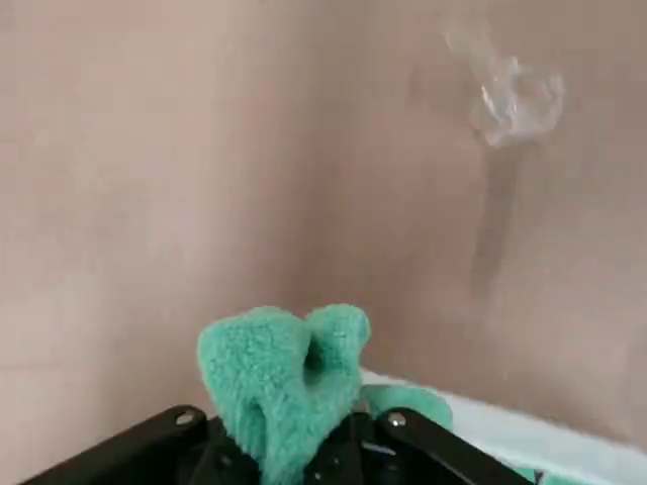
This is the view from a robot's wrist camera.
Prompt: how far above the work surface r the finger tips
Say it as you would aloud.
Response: twenty centimetres

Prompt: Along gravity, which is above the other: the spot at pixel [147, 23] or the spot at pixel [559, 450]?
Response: the spot at pixel [559, 450]

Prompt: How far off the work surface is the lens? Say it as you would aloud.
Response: thirty-five centimetres

